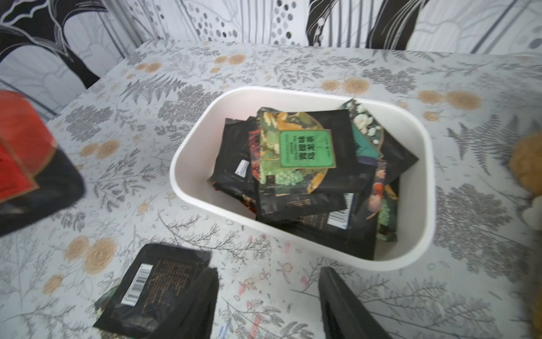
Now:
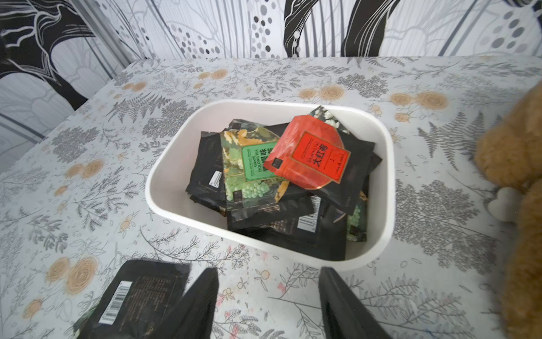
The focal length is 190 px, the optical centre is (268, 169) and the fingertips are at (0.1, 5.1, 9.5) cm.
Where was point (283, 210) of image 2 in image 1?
[314, 204]
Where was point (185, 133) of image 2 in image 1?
[208, 118]
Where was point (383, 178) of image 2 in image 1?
[420, 179]
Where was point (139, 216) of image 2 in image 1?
[157, 200]
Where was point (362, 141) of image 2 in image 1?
[395, 139]
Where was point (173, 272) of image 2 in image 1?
[193, 258]
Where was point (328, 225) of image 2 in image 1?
[359, 223]
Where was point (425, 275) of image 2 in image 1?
[453, 279]
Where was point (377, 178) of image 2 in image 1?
[412, 177]
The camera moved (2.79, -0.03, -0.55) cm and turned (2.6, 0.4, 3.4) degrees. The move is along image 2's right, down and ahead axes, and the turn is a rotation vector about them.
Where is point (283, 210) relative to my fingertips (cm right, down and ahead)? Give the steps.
Match in image 1: (314, 204)
Lens distortion: small
Without the rotation = (314, 204) rotated by (-2.6, -0.4, -3.4) degrees = (315, 210)
Parallax in x = 315 − 283 = 32 px
Pixels from centre = 315 − 268 = 47 px
Depth = (focal length × move right − pixels from centre × move ahead) ÷ parallax = (190 × 2.79 − 47 × (-0.55)) ÷ 32 = (530.1 − (-25.85)) ÷ 32 = 555.95 ÷ 32 = 17.4 cm
Right of the camera ≈ 1.4 cm
Down from the camera ≈ 3.5 cm
From the fingertips = (right, down, depth) − fingertips = (1.4, 3.5, 17.4) − (0.1, 5.1, 9.5) = (1.3, -1.6, 7.9) cm
Between the fingers? no
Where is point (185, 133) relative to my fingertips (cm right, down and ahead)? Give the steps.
Match in image 1: (208, 118)
Lens distortion: small
Without the rotation = (208, 118) rotated by (-2.6, -0.4, -3.4) degrees = (205, 131)
Parallax in x = 205 − 185 = 20 px
Pixels from centre = 205 − 268 = -63 px
Depth = (focal length × move right − pixels from centre × move ahead) ÷ parallax = (190 × 2.79 − (-63) × (-0.55)) ÷ 20 = (530.1 − 34.65) ÷ 20 = 495.45 ÷ 20 = 24.8 cm
Right of the camera ≈ -10.8 cm
Down from the camera ≈ -4.4 cm
From the fingertips = (right, down, depth) − fingertips = (-10.8, -4.4, 24.8) − (0.1, 5.1, 9.5) = (-10.9, -9.5, 15.3) cm
Between the fingers? no
